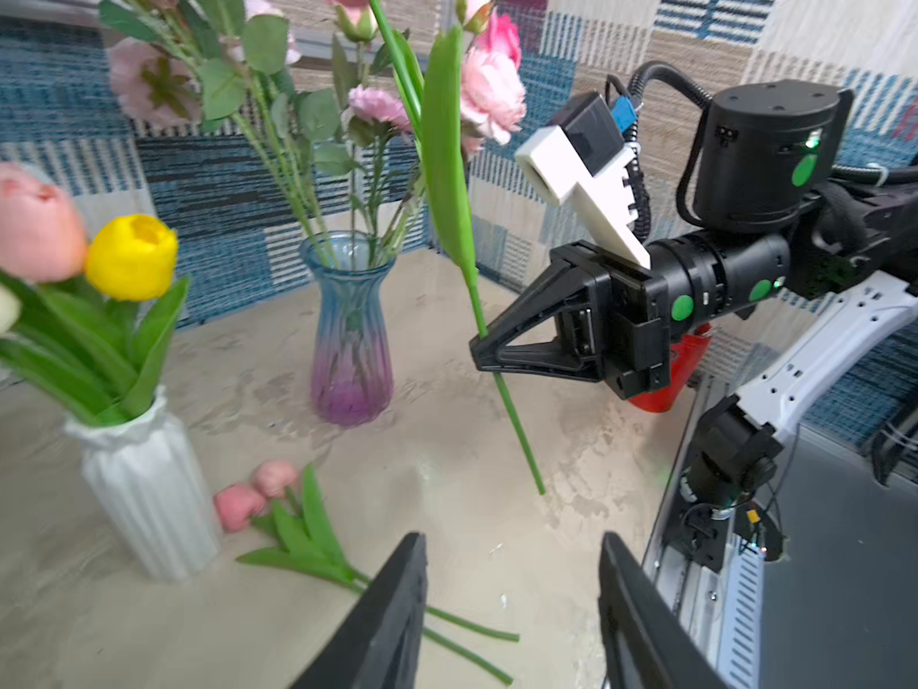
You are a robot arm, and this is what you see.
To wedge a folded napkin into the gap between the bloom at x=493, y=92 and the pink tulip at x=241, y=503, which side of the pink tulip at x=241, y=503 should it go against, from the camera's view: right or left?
right
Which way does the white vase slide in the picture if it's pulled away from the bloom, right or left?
left
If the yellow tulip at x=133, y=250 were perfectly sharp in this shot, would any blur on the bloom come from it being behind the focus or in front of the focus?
behind the focus
